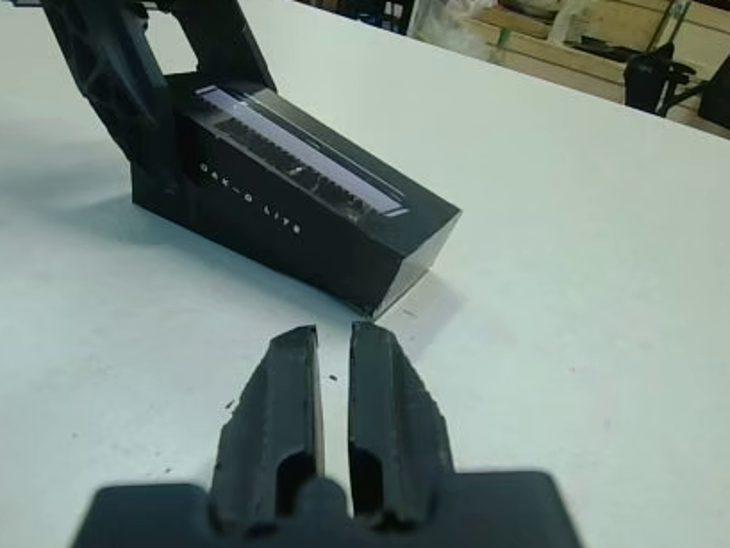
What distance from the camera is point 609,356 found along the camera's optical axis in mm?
190

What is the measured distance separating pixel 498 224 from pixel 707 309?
0.099m

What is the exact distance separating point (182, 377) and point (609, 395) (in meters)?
0.131

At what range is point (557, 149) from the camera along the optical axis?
1.392ft

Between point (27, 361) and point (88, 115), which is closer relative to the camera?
point (27, 361)

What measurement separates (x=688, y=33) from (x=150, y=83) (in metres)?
3.268

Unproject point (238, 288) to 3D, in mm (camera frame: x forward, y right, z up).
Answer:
(174, -42, -5)

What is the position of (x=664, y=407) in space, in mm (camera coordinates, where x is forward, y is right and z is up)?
(170, 96, -43)

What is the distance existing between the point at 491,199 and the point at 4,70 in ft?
0.932

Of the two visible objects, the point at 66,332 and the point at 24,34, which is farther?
the point at 24,34

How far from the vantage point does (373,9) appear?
12.703ft

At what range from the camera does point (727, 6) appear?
8.936 feet

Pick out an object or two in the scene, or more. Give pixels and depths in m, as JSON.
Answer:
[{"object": "lid", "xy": [298, 199], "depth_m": 0.174}]

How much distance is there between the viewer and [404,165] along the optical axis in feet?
1.039

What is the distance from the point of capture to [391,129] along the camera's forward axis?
37.6 cm

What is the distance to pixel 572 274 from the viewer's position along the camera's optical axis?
24.3 centimetres

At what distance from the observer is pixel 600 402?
166 millimetres
